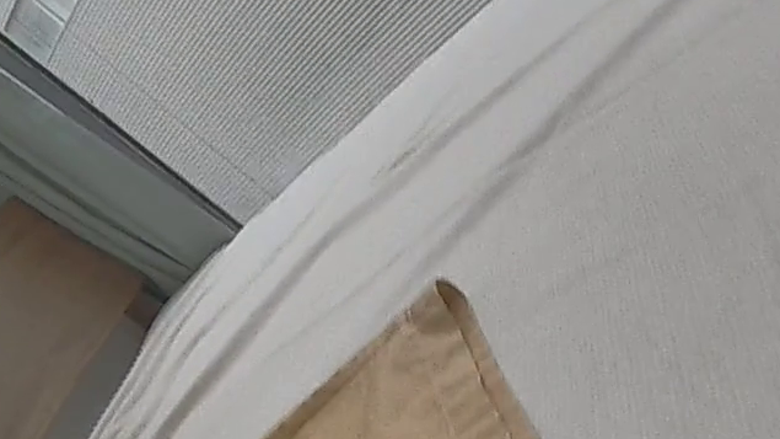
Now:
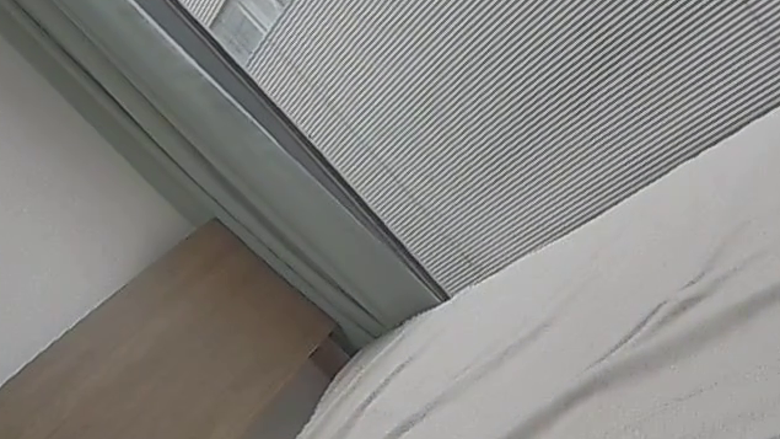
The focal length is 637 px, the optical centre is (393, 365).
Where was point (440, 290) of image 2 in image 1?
[236, 224]
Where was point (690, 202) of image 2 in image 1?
[425, 82]
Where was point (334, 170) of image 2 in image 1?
[119, 127]
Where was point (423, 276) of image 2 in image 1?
[222, 216]
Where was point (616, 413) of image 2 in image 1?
[346, 250]
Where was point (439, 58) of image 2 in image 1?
[197, 1]
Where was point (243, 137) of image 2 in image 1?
[25, 108]
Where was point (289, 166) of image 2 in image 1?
[73, 129]
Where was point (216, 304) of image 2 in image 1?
[25, 276]
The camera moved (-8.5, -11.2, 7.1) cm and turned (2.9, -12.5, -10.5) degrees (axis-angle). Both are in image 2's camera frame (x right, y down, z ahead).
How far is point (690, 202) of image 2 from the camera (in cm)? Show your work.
In image 1: (425, 82)
Lens distortion: too large to triangulate
Estimated depth ≈ 75.4 cm
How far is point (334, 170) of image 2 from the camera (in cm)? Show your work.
In image 1: (119, 127)
Lens distortion: too large to triangulate
Estimated depth ≈ 138.6 cm
